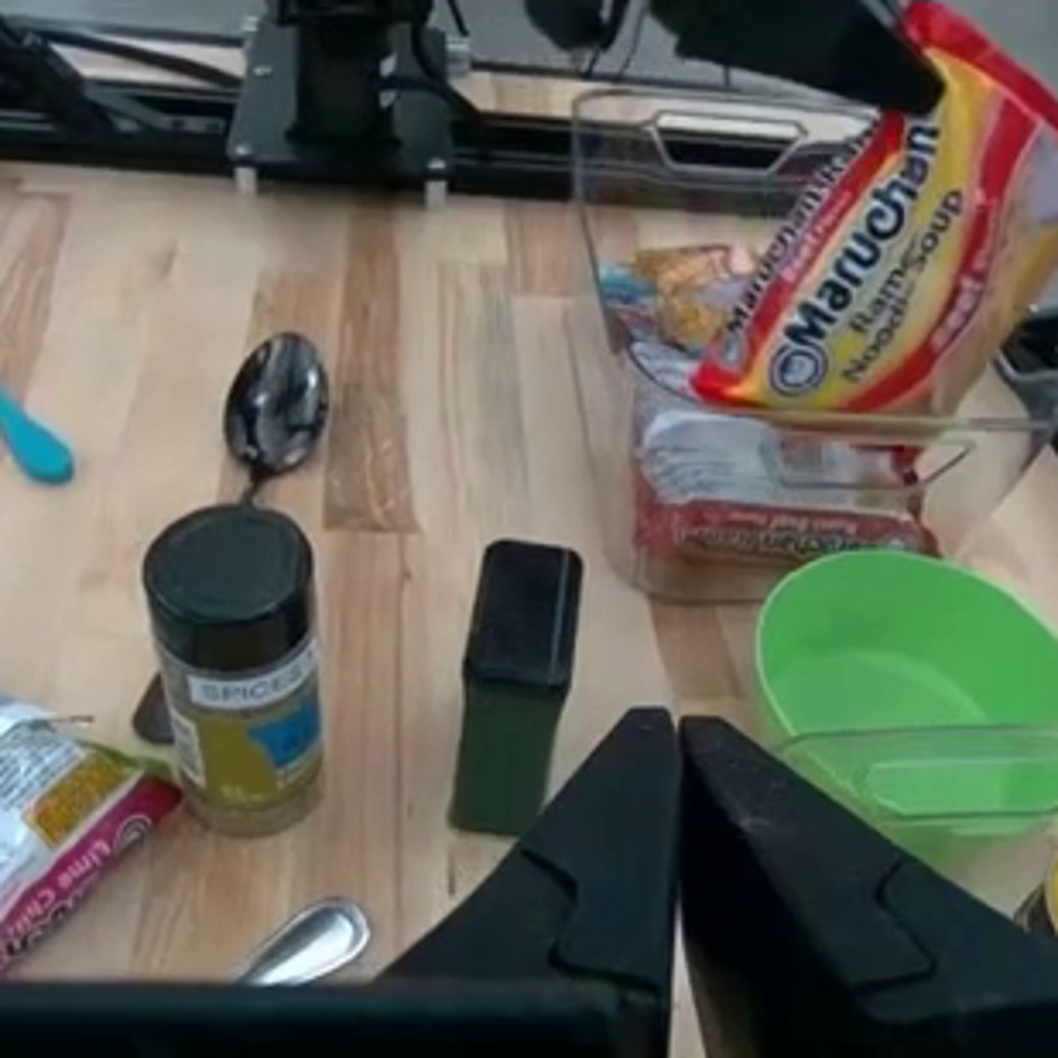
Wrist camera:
depth to the spice jar at <227, 566>: 29 cm
the spice jar at <227, 566> est. width: 4 cm
est. distance the spice jar at <227, 566> to the green bowl at <905, 648>: 27 cm
the green bowl distance from viewpoint: 44 cm
